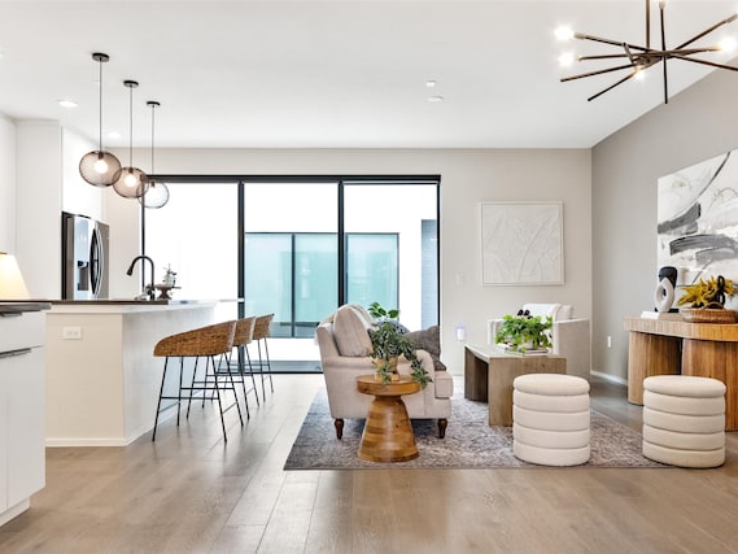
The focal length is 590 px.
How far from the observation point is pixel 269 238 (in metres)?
7.58

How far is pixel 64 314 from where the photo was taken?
12.6ft

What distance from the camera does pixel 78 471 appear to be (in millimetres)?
3305

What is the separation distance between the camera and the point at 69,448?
3820 mm

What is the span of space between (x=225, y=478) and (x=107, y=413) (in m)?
1.19

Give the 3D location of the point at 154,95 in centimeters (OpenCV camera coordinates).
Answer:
(-192, -163, 531)

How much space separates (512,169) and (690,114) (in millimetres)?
2485

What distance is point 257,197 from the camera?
756cm

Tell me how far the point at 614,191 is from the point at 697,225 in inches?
71.8

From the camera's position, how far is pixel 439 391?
3992mm

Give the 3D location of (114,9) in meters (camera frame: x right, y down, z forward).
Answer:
(-1.59, -1.67, 3.71)

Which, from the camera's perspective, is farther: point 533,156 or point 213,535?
point 533,156

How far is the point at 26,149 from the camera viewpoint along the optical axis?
6186mm

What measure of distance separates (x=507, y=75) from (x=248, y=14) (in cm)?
217

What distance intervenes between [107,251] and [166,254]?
27.3 inches

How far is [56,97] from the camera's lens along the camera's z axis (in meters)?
5.45

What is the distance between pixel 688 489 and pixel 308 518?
6.20 feet

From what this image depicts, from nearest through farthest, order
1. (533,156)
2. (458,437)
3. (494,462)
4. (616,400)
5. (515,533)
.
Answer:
(515,533), (494,462), (458,437), (616,400), (533,156)

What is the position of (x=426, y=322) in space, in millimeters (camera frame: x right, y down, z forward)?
(746, 593, 7667)

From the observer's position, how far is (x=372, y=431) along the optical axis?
3.49 m

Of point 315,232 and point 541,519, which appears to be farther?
point 315,232

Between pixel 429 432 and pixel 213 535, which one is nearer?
pixel 213 535

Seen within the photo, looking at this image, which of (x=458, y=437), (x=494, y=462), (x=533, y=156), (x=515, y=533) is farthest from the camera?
(x=533, y=156)
